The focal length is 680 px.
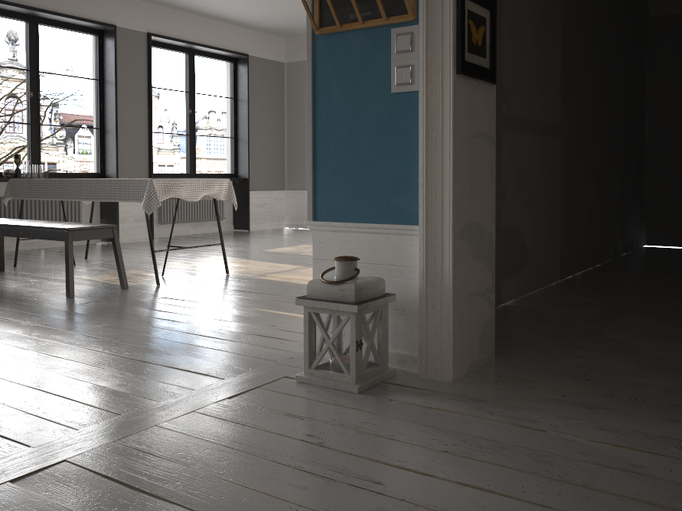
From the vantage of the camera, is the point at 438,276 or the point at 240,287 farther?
the point at 240,287

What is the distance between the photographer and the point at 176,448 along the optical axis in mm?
2026

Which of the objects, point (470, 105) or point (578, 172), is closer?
point (470, 105)

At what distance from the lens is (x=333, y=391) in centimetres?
254

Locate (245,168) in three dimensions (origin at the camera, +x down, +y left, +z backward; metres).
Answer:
(-1.29, 1.42, -10.04)

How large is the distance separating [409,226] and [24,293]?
321 centimetres

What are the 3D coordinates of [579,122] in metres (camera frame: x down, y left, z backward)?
(-1.09, -1.94, -5.40)

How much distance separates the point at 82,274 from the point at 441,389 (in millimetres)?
4004

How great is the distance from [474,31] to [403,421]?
1.50 m

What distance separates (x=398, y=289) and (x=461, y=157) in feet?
1.94

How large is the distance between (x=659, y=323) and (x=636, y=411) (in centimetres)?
154

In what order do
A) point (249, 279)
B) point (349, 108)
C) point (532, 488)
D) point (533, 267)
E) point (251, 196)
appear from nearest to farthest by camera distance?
1. point (532, 488)
2. point (349, 108)
3. point (533, 267)
4. point (249, 279)
5. point (251, 196)

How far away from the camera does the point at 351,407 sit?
92.8 inches

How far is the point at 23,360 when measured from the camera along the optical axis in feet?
9.85

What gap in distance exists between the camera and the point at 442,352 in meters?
2.64

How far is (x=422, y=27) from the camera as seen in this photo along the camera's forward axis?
2524mm

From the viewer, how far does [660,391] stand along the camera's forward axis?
2498mm

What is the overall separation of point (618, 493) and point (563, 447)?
0.30 metres

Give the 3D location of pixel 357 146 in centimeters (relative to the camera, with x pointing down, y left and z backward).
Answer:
(-46, -7, -281)

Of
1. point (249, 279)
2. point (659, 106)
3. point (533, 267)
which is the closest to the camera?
point (533, 267)

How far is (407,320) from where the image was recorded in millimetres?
2752

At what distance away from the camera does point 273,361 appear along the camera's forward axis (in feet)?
9.70

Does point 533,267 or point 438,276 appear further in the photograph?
point 533,267
